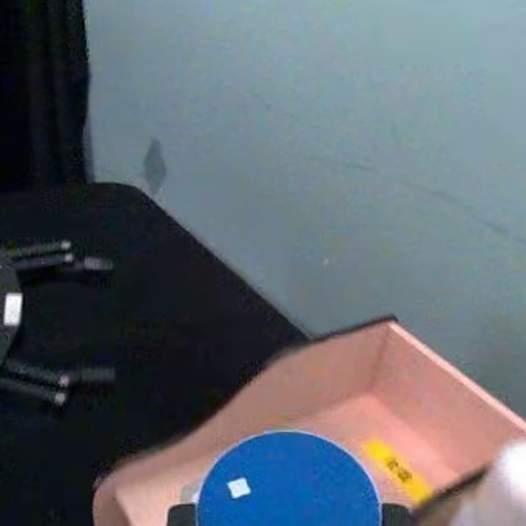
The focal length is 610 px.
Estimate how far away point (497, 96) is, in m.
0.362
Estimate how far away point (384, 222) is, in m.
0.469
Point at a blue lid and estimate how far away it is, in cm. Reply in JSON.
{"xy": [289, 505], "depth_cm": 15.4}
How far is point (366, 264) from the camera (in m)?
0.498
